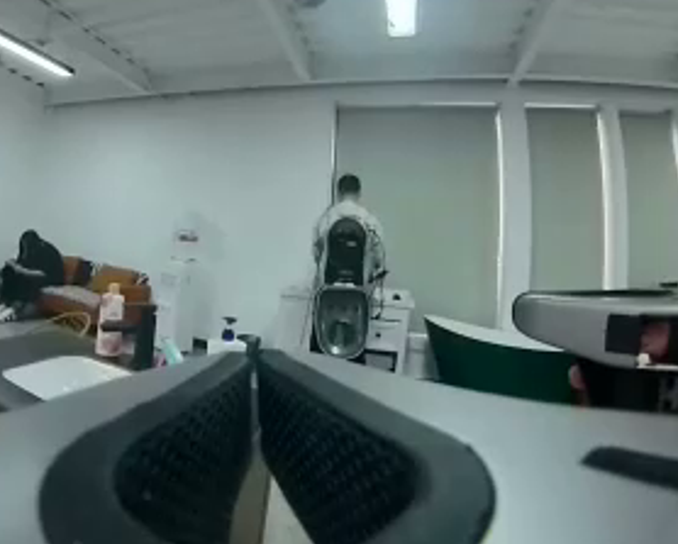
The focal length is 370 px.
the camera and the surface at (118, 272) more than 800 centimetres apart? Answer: no
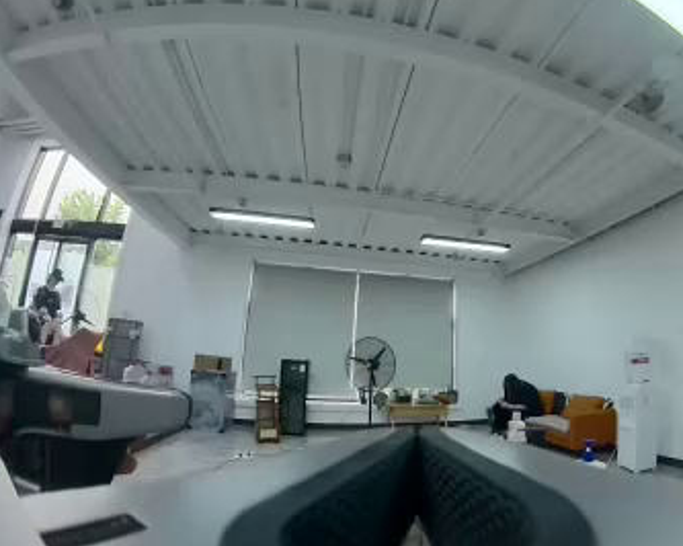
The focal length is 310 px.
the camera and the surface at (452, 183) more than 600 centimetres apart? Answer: no
